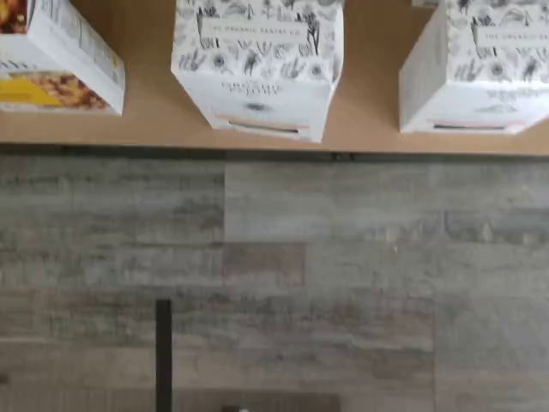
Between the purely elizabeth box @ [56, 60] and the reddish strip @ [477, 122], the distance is 14.5 inches.
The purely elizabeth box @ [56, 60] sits 16.1 inches from the camera.
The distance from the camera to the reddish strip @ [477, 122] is 19.1 inches.
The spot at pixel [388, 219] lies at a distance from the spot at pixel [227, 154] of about 8.2 inches.
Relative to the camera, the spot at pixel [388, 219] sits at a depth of 24.3 inches.
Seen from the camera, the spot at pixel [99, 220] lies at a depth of 24.7 inches.
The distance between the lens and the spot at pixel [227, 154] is 24.8 inches.
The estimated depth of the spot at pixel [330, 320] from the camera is 24.0 inches.
